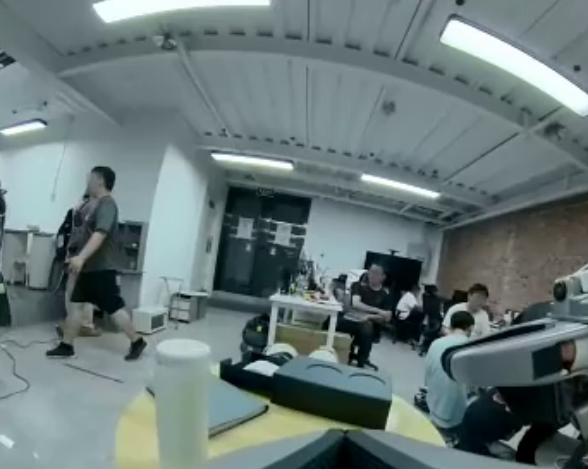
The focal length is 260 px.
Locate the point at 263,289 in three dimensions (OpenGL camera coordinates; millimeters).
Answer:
(-569, -991, -4749)

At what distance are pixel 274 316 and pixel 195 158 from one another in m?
3.203

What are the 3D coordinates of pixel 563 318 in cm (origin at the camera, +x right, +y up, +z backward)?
(21.2, -5.4, -13.3)

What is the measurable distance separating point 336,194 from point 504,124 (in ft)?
10.069

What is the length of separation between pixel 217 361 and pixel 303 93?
2.965m

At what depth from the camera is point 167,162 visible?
3.493 meters

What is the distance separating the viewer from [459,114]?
7.859 ft

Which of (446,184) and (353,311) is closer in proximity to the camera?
(353,311)

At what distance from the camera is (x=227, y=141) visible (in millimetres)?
4162

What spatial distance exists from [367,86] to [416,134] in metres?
0.963

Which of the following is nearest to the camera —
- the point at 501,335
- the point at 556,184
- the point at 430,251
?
the point at 501,335

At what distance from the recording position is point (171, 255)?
376.0 cm

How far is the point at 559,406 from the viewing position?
111mm

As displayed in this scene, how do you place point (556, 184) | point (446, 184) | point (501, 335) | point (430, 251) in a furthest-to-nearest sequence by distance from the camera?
point (430, 251)
point (446, 184)
point (556, 184)
point (501, 335)

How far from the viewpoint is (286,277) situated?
103.00 inches

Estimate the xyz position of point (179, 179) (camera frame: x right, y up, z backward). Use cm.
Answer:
(-166.5, 84.1, -385.4)

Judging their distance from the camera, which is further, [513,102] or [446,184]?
[446,184]

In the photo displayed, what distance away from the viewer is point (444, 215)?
4.635 m

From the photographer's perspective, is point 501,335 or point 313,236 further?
point 313,236

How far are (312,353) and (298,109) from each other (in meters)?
2.774

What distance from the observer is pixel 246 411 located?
1.265 ft

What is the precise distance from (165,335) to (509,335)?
3390mm

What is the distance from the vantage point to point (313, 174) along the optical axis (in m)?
4.651
